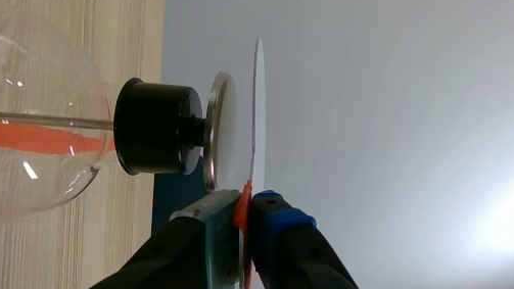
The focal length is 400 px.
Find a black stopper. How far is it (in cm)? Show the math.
Pixel: (158, 123)
Opposite edges: (158, 84), (158, 172)
Size in the image = 172 − 84 = 88 px
True size ≈ 3.4 cm
Depth = focal length × true size / size in the image = 400 × 3.4 / 88 = 15.5 cm
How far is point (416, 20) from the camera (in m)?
1.01
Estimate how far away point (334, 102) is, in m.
1.26
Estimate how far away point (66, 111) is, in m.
0.14
